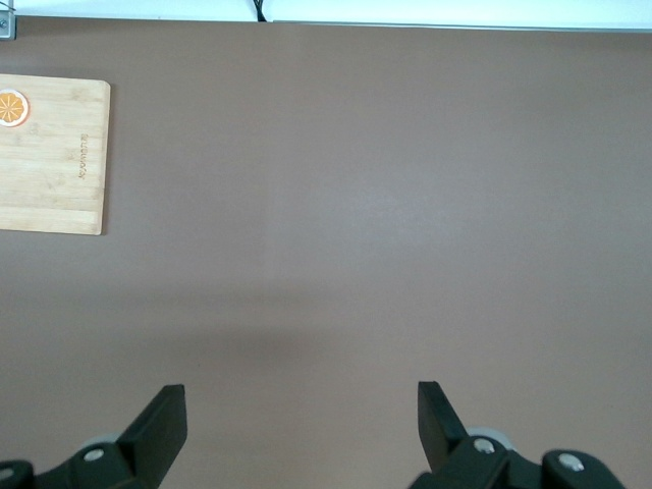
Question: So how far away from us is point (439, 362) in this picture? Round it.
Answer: About 0.61 metres.

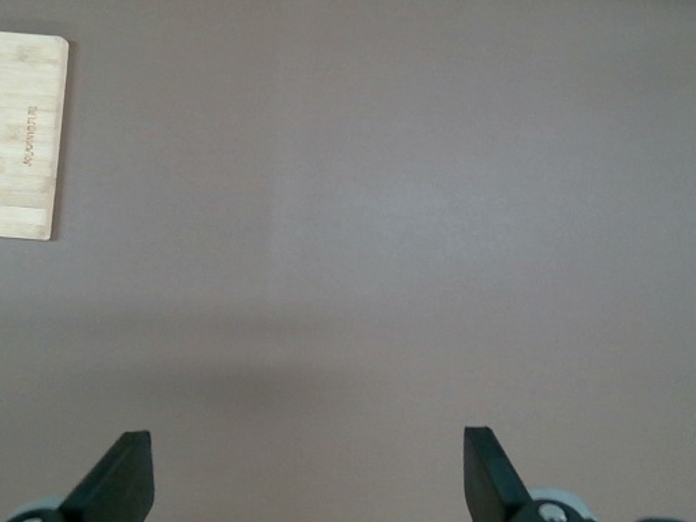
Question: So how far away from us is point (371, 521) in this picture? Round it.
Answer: About 0.62 metres.

